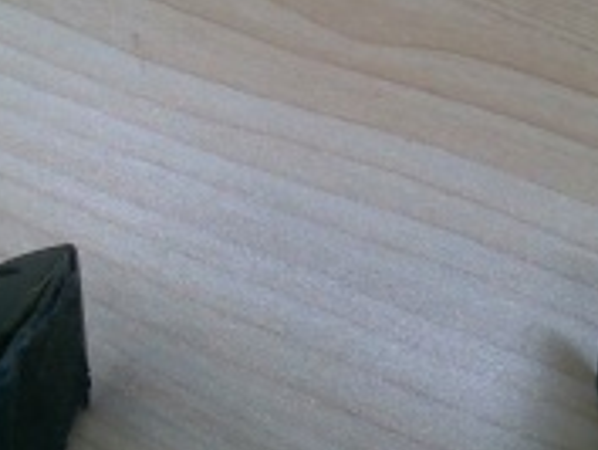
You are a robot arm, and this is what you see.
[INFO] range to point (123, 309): 11.2 centimetres.
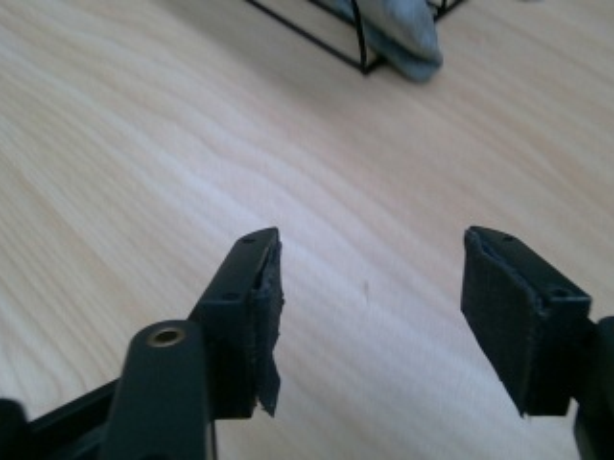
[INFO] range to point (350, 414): 14.9 centimetres.
